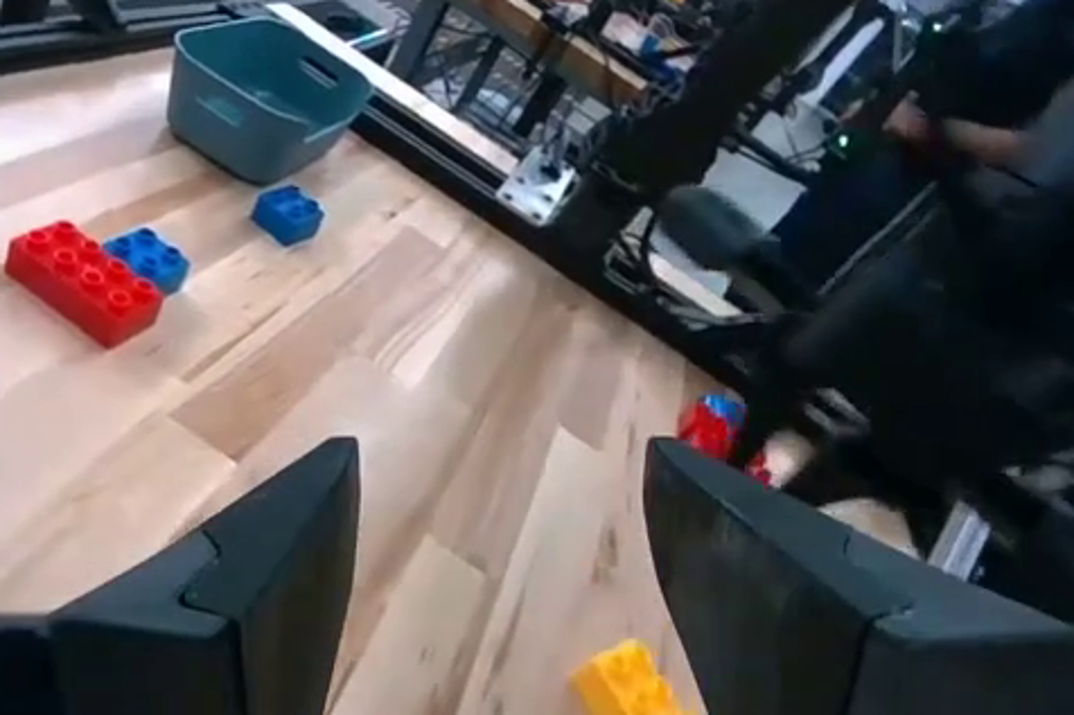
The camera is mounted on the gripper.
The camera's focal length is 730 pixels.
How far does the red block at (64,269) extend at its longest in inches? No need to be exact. 3 in
